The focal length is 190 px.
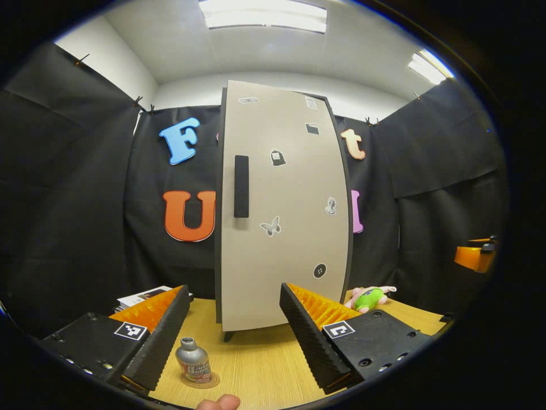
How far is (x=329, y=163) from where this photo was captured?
1.615ft

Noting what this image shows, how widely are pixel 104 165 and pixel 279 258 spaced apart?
937 mm

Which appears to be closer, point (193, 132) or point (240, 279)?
point (240, 279)

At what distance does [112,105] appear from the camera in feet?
1.89

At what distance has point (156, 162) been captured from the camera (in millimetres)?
839

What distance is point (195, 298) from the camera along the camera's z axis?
749 millimetres

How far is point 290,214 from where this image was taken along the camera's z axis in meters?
0.42

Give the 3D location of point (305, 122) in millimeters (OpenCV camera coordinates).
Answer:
(109, -277, 490)

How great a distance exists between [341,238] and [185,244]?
689 mm

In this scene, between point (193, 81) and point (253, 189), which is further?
point (193, 81)

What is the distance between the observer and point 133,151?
77.9cm

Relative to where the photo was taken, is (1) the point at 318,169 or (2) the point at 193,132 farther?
(2) the point at 193,132

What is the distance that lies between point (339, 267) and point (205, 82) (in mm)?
1874

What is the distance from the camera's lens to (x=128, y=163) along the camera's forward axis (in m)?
0.76

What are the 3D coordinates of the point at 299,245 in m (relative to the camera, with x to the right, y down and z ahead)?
(0.065, 0.107, 0.416)

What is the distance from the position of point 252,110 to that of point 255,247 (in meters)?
0.39

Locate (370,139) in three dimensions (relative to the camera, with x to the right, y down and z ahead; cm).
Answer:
(77.3, -54.7, 117.0)

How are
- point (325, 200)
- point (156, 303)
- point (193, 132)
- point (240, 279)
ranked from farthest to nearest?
point (193, 132) → point (325, 200) → point (240, 279) → point (156, 303)

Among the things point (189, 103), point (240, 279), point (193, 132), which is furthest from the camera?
point (189, 103)

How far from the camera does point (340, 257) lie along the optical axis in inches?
18.22

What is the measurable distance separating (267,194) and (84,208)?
81.8 centimetres

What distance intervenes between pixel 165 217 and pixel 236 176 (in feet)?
2.05

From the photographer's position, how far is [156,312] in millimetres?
80
